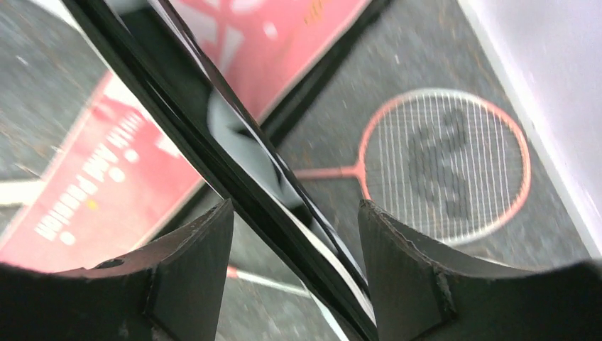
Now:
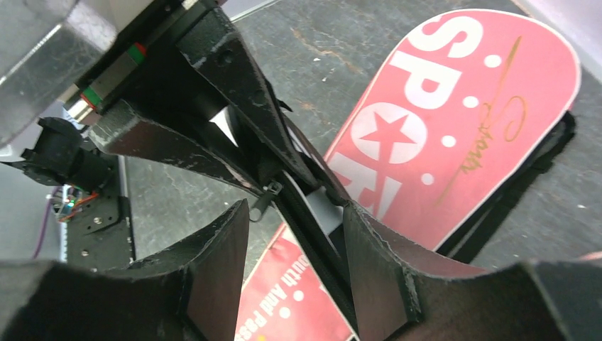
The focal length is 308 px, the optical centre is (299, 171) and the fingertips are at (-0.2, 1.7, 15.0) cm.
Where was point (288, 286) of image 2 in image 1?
[117, 147]
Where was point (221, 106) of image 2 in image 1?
out of view
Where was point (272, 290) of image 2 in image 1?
[96, 151]
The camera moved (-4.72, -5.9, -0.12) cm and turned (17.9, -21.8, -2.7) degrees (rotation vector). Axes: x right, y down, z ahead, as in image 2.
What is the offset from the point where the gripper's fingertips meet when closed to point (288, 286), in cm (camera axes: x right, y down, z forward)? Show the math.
Same point in image 1: (117, 147)
Lens distortion: small
Without the rotation = (117, 147) rotated by (-17.9, 21.8, 2.7) degrees = (249, 237)
Parallax in y = 237 - 286 = -49 px
Pixels from centre = 237 - 171 = 66 px
Depth = (focal length × move down - pixels from centre × move ahead) / parallax = (308 × (-5.9) - 66 × (-0.12)) / (-49) = (-1817.2 - (-7.92)) / (-49) = -1809.28 / (-49) = 36.9 cm
Right of the camera = (x - centre x) × depth / focal length = (288 - 299) × 36.9 / 308 = -1.3 cm
Down from the camera = (y - centre y) × depth / focal length = (286 - 171) × 36.9 / 308 = 13.8 cm
From the fingertips = (right, down, depth) - fingertips = (-1.3, 13.8, 36.9) - (-0.2, 1.7, 15.0) = (-1.1, 12.1, 21.9) cm
Between the fingers? no
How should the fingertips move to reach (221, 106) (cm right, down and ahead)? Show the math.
Same point in image 1: out of view, so can't triangulate
Estimated depth ≈ 18.8 cm
Right of the camera = (x - centre x) × depth / focal length = (221 - 299) × 18.8 / 308 = -4.8 cm
Down from the camera = (y - centre y) × depth / focal length = (106 - 171) × 18.8 / 308 = -4.0 cm
From the fingertips = (right, down, depth) - fingertips = (-4.8, -4.0, 18.8) - (-0.2, 1.7, 15.0) = (-4.6, -5.7, 3.8) cm
Between the fingers? no
